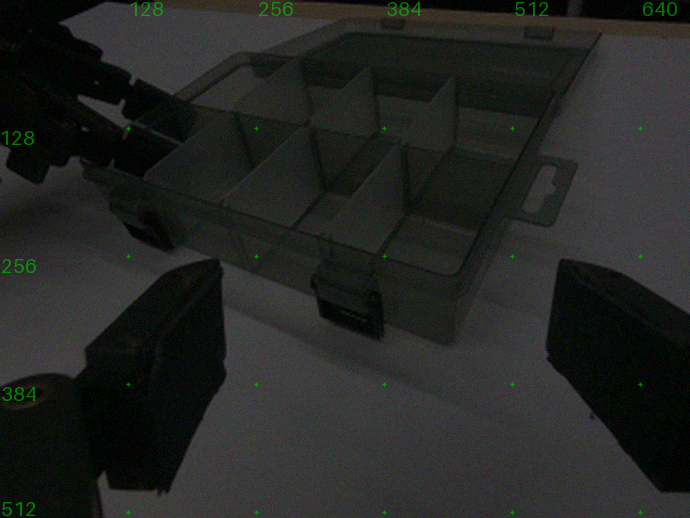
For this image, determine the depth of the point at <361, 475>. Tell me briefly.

Somewhere near 0.148 m.

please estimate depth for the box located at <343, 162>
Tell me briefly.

Looks like 0.228 m.

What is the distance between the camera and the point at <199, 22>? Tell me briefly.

About 0.476 m.

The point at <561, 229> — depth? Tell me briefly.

0.211 m.

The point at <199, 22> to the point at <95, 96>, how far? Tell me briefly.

Straight line: 0.261 m.

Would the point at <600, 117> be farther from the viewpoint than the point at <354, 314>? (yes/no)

Yes.

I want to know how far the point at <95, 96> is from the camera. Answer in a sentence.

It's 0.262 m away.

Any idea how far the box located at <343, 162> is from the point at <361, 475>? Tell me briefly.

Straight line: 0.141 m.

